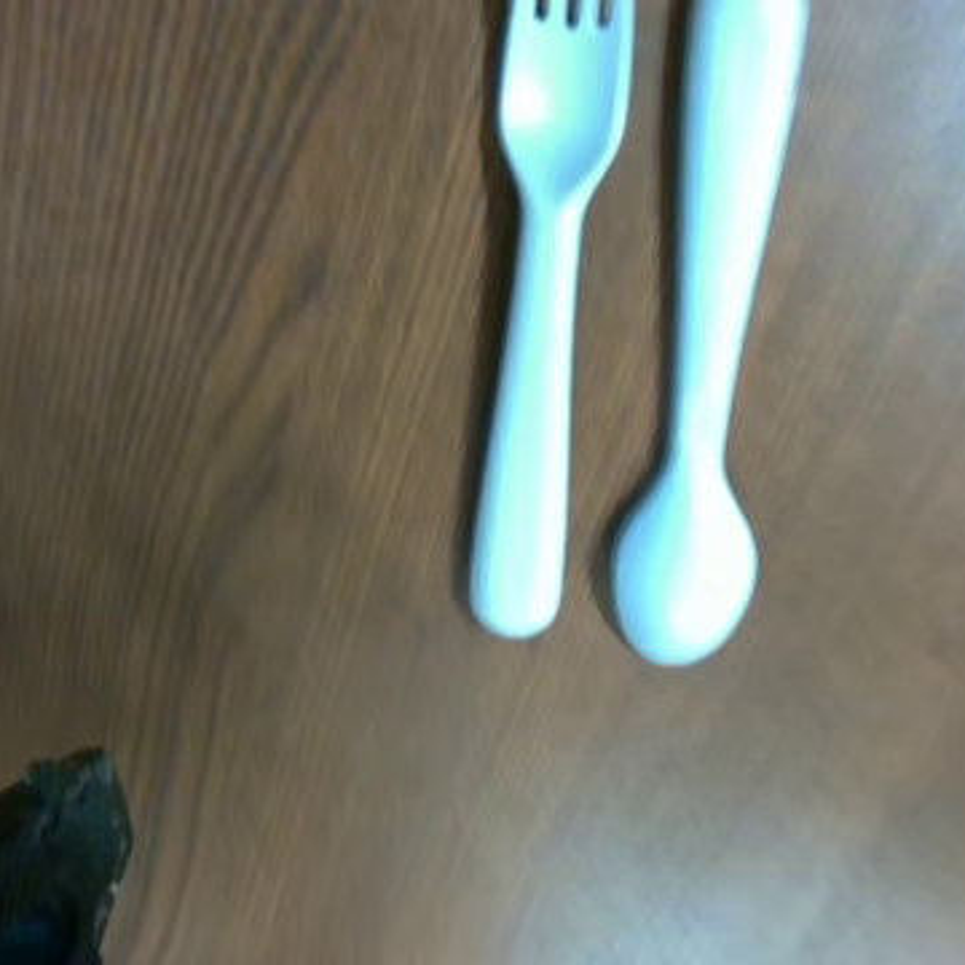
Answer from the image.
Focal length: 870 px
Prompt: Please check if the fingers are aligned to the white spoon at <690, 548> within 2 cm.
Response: No

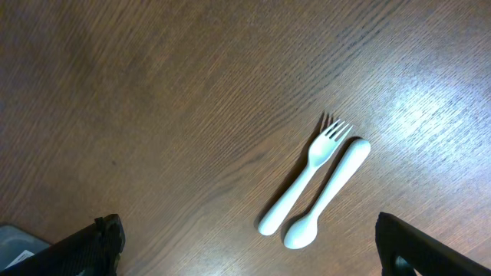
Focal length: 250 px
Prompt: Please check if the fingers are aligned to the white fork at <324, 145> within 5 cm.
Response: No

